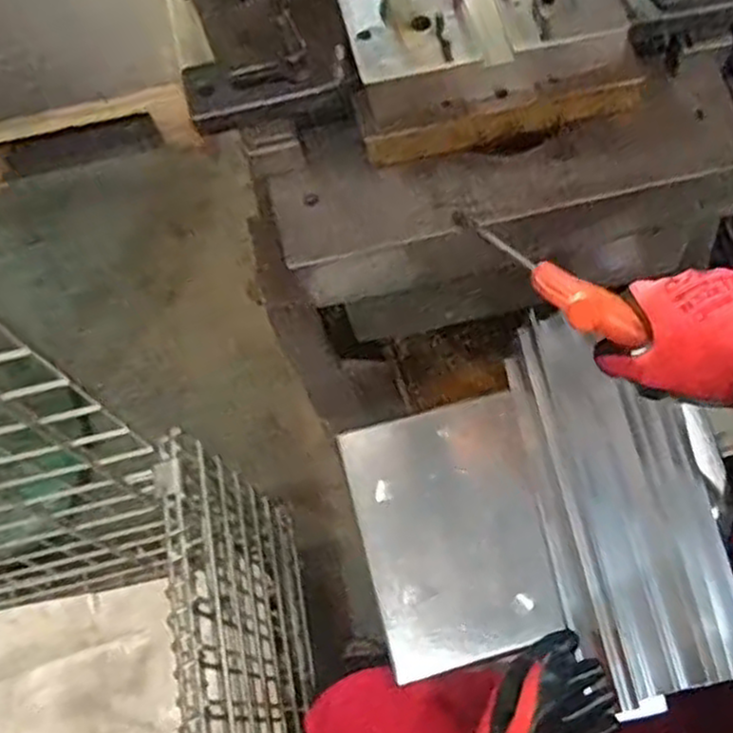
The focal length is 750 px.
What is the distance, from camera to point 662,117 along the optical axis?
58.3 centimetres

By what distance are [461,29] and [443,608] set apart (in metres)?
0.434

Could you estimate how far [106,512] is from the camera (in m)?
0.888

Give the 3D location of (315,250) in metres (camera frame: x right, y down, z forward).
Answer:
(-0.031, -0.079, 0.602)

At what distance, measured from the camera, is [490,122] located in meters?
0.583

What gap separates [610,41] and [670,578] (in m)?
0.388

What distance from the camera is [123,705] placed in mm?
983

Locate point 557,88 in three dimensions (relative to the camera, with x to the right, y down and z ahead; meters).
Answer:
(0.142, -0.193, 0.573)

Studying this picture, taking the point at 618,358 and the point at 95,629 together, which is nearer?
the point at 618,358

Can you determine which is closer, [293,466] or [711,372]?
[711,372]

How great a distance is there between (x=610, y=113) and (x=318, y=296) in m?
0.261

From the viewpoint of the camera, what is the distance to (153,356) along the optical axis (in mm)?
1396

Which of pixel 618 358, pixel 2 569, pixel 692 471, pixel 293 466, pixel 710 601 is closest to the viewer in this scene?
pixel 618 358

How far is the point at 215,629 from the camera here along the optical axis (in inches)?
29.07

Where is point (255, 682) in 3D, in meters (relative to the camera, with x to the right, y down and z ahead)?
(-0.117, 0.337, 0.784)

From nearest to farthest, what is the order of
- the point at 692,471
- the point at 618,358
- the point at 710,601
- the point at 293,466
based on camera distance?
1. the point at 618,358
2. the point at 710,601
3. the point at 692,471
4. the point at 293,466

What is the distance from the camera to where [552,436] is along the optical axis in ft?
1.981

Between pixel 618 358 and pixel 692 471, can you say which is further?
pixel 692 471

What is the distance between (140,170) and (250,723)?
3.349 ft

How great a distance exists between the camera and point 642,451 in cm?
57.3

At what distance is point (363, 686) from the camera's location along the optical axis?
0.619 metres

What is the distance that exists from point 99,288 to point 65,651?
619 mm

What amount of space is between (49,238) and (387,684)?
1.133m
